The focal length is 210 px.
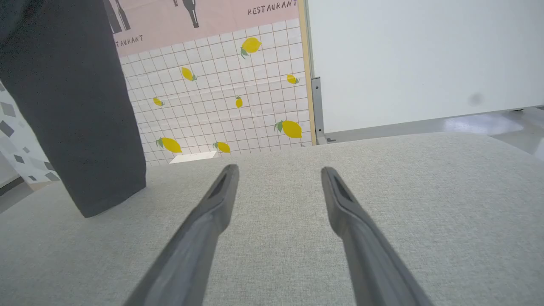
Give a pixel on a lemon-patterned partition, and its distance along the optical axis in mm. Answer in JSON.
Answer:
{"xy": [220, 97], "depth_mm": 887}

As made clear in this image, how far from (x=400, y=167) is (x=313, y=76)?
74.7 centimetres

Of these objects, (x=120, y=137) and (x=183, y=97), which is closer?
(x=120, y=137)

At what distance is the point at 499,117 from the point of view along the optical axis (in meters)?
1.00

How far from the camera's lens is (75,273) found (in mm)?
232

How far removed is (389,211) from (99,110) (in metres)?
0.40

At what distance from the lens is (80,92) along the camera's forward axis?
26.4 cm

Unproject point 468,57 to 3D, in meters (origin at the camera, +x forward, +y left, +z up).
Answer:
(0.892, -0.877, 0.422)

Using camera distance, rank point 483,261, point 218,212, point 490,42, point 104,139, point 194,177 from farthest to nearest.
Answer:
point 490,42
point 194,177
point 104,139
point 483,261
point 218,212

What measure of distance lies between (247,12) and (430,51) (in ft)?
2.64

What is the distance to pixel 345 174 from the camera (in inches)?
12.36

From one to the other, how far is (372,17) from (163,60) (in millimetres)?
872

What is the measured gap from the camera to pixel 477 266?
0.587ft

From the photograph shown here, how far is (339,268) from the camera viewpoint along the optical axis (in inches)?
7.45

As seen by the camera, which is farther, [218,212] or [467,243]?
[467,243]

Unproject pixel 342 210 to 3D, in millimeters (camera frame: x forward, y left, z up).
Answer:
(81, -27, -23)

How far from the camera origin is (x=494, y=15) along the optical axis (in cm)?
80.6

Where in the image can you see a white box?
[193, 157]

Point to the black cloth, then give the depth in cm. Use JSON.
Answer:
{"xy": [77, 106], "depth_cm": 26.5}

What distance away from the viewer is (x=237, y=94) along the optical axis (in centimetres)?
87.5
